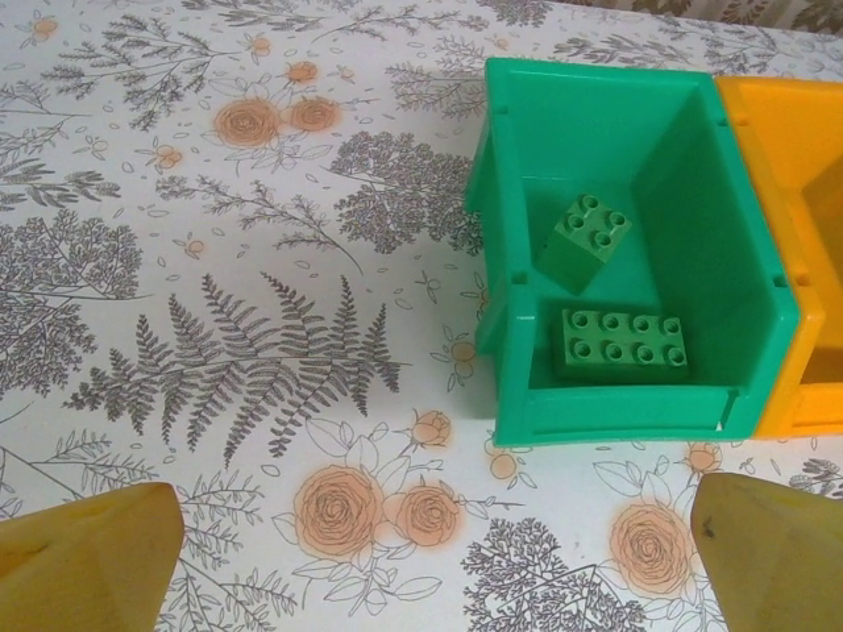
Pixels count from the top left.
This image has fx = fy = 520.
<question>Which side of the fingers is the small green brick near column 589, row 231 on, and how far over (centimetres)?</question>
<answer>8.0 centimetres to the right</answer>
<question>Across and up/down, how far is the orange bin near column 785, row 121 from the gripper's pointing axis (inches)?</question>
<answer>7.8 inches to the right, 1.8 inches up</answer>
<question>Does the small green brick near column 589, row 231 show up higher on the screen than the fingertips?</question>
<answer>yes</answer>
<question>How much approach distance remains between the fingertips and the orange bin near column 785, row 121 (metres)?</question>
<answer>0.233 metres</answer>
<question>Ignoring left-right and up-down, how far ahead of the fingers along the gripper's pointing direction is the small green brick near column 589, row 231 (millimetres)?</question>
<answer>184 millimetres</answer>
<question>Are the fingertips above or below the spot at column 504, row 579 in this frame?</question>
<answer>above</answer>
